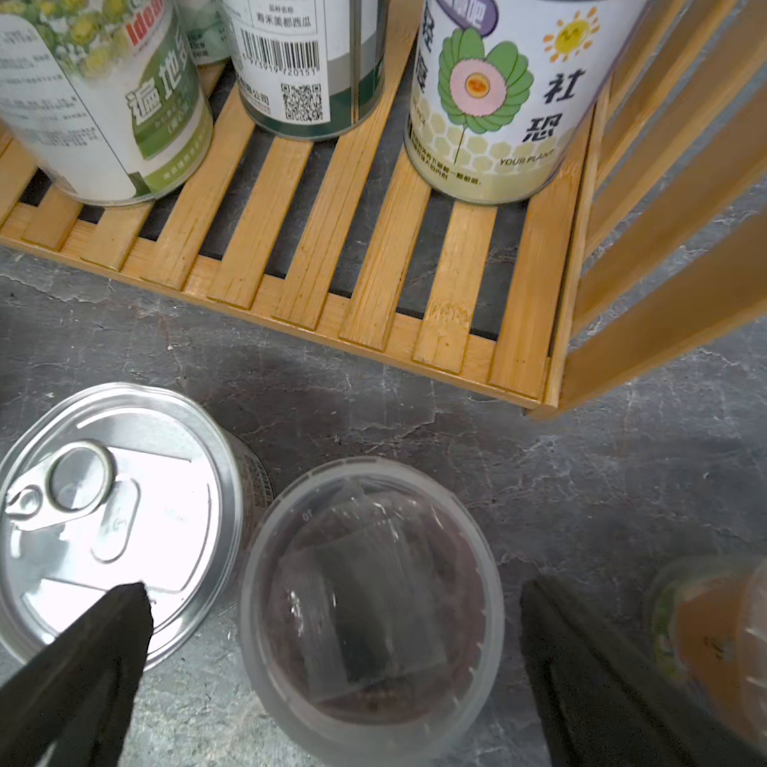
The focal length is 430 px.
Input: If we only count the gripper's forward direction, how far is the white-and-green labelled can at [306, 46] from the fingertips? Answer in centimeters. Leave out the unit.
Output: 14.2
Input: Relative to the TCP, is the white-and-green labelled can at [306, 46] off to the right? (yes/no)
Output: no
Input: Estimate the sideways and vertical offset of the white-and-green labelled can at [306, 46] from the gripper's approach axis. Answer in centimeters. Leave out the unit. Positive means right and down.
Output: (-1.2, -11.9)
